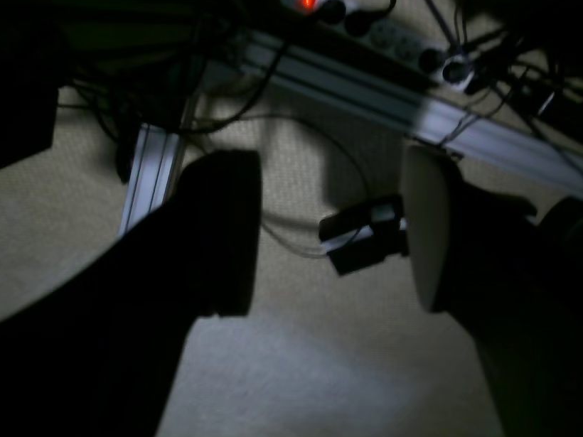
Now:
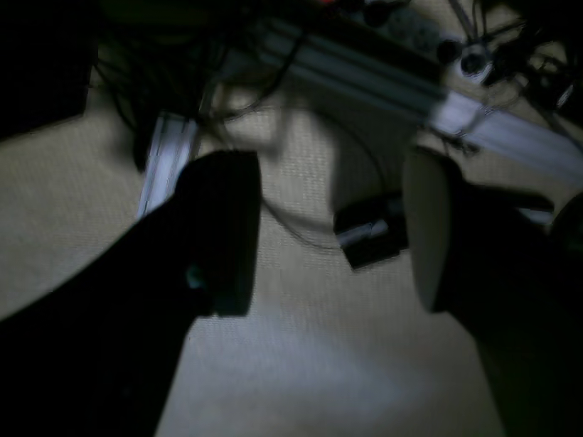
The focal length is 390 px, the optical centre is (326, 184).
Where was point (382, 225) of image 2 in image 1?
[368, 231]
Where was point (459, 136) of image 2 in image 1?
[442, 143]
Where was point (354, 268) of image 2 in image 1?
[340, 273]
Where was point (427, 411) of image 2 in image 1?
[415, 412]
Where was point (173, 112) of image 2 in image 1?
[154, 125]
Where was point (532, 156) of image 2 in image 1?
[514, 163]
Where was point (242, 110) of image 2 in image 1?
[225, 120]
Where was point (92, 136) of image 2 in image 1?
[73, 147]
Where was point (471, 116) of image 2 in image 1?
[454, 124]
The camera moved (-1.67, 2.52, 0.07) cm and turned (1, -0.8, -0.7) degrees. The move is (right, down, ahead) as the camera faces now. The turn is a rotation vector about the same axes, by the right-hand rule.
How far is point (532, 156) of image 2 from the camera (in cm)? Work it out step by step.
In image 1: (514, 163)
Lens distortion: small
Without the rotation = (514, 163) rotated by (-1, 0.8, 0.7) degrees = (521, 172)
Parallax in y = 172 - 156 = 16 px
Pixels from centre = 172 - 184 = -12 px
Depth = (focal length * move down - pixels from centre * move ahead) / parallax = (390 * 2.52 - (-12) * 0.07) / 16 = (982.8 - (-0.84)) / 16 = 983.64 / 16 = 61.5 cm
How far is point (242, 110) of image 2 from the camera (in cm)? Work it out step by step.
In image 1: (225, 120)
Lens distortion: small
Without the rotation = (225, 120) rotated by (-1, 0.8, 0.7) degrees = (232, 126)
Parallax in y = 126 - 110 = 16 px
Pixels from centre = 126 - 184 = -58 px
Depth = (focal length * move down - pixels from centre * move ahead) / parallax = (390 * 2.52 - (-58) * 0.07) / 16 = (982.8 - (-4.06)) / 16 = 986.86 / 16 = 61.7 cm
